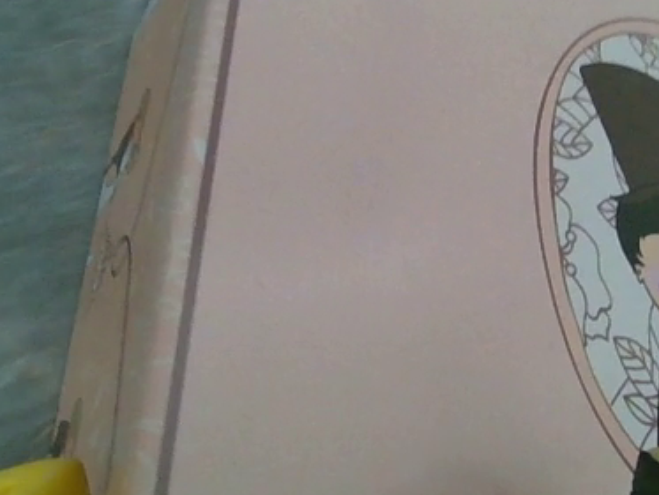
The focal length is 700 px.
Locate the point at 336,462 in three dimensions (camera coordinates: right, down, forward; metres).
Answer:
(0.001, 0.028, 0.090)

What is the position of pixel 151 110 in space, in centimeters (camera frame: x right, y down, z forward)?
(-3.0, -2.3, 11.6)

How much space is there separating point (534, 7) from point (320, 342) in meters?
0.084

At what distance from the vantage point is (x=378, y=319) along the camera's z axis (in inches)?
3.89

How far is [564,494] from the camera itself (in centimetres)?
10.8

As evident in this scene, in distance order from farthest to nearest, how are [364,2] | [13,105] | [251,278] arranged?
[13,105] > [364,2] > [251,278]

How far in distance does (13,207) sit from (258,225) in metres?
0.091

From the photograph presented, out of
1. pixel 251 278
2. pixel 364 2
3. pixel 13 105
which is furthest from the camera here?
pixel 13 105

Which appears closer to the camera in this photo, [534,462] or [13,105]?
[534,462]

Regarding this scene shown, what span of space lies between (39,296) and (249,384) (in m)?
0.088

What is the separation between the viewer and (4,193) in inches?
6.26

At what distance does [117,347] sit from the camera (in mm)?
98

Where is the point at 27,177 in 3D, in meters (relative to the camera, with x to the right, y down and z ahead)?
(-0.070, -0.016, 0.163)

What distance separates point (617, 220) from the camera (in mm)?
131

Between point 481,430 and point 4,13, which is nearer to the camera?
point 481,430

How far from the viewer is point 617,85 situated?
0.142 metres

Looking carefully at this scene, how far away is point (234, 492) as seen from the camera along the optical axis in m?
0.082

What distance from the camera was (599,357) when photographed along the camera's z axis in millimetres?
119

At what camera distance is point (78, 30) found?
17.9 centimetres

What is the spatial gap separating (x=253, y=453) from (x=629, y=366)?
73mm

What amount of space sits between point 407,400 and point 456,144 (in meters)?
0.044

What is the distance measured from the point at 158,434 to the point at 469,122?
0.071 m
